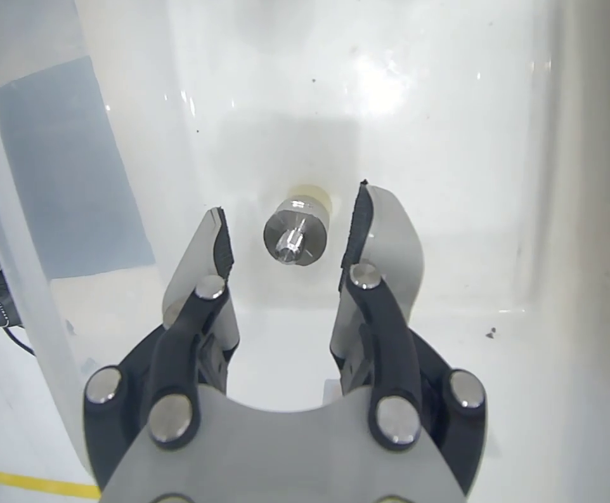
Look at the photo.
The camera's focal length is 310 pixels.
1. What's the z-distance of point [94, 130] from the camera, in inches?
around 5.7 inches
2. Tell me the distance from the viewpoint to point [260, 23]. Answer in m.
around 0.124 meters
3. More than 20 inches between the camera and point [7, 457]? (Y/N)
Y
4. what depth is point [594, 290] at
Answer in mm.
around 146 millimeters
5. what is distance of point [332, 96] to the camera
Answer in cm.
around 13.2 centimeters
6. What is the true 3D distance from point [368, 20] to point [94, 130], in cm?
around 14.5 centimeters
